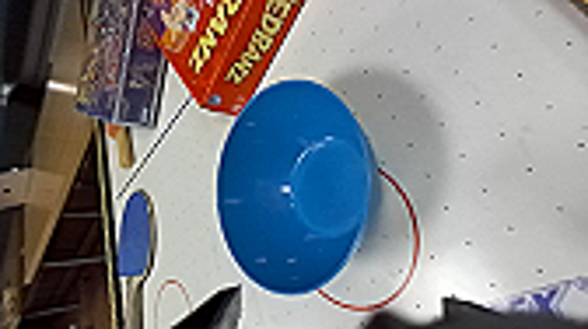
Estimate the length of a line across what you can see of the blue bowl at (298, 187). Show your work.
Physical size ≈ 13.2 cm
Endpoints: (218, 187), (369, 187)
Size in the image = 369 − 218 = 151 px
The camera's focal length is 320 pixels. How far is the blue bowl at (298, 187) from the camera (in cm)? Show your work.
Depth = focal length × physical size / size in the image = 320 × 13.2 / 151 = 28.0 cm
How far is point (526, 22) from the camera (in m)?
0.18
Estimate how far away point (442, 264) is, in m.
0.20
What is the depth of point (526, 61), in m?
0.18
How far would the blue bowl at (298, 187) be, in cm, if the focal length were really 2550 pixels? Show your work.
Depth = focal length × physical size / size in the image = 2550 × 13.2 / 151 = 222.9 cm
